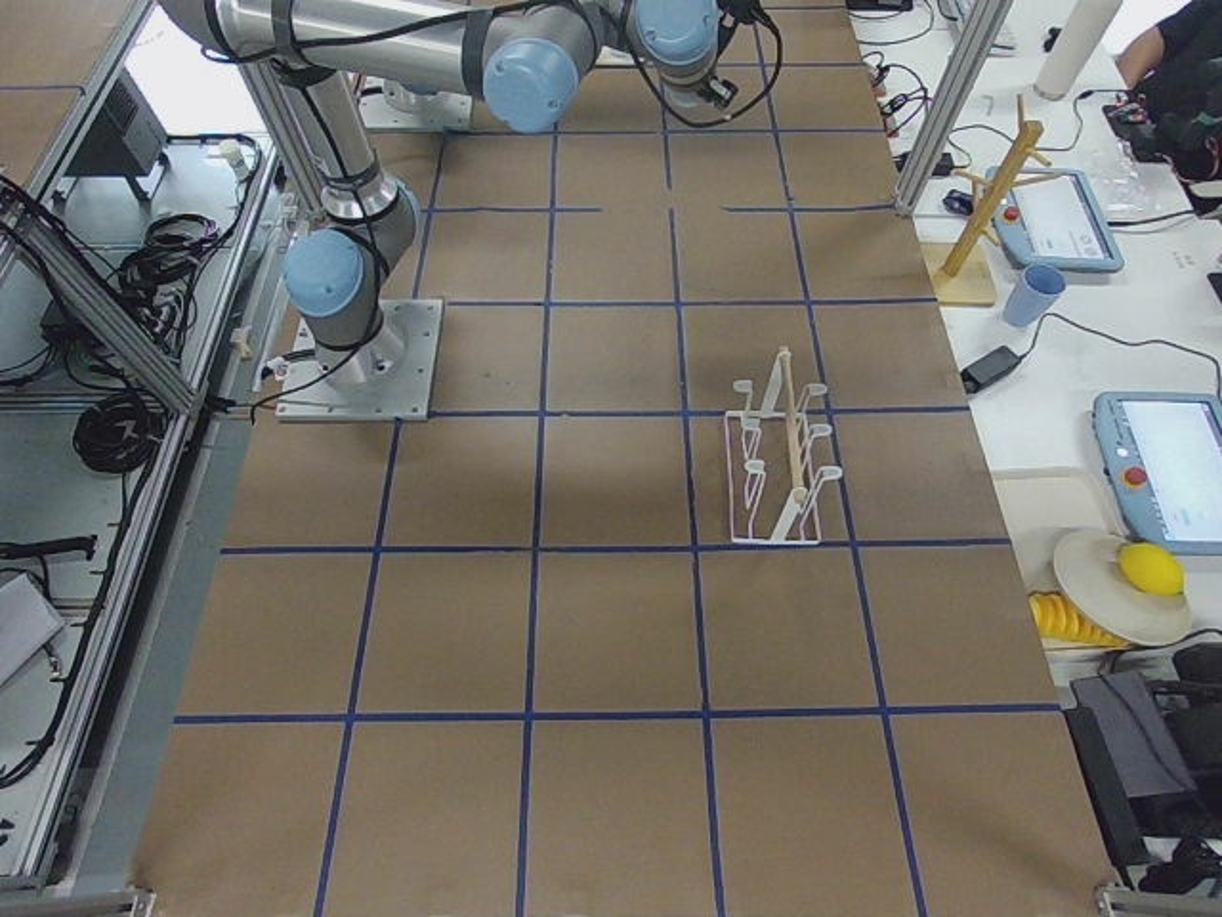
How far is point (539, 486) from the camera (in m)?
1.115
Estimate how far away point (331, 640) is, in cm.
99.7
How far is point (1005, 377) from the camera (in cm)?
129.9
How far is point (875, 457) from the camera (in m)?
1.138
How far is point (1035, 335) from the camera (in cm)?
135.2
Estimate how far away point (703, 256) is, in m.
1.353
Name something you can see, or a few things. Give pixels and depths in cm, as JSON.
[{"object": "wooden mug tree stand", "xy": [961, 270], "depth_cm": 141.0}, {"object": "blue cup on desk", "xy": [1039, 285], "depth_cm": 130.8}, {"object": "cream plate", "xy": [1089, 570], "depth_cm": 108.8}, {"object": "yellow spiral toy", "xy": [1054, 618], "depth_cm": 104.2}, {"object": "yellow lemon", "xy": [1150, 566], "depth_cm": 104.2}, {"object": "black power adapter", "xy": [1003, 360], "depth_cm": 130.4}]
